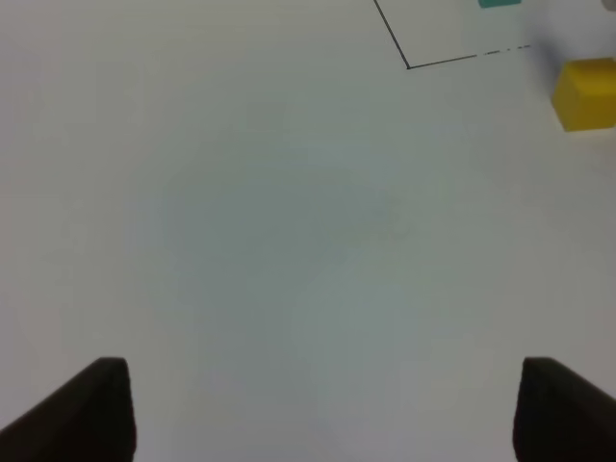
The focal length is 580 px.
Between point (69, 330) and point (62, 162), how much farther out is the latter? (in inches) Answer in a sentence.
It's 3.8 inches deeper.
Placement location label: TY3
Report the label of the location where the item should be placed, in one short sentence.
The item should go to location TY3.
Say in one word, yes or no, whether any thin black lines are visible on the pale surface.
Yes
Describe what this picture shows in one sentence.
A mostly bare, pale grey surface is seen between two dark gripper tips at the bottom, with a yellow block at the right edge, part of a green object at the top and thin black lines near it.
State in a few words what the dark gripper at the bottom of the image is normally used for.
Grasping and holding objects
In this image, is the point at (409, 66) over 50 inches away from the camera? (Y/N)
N
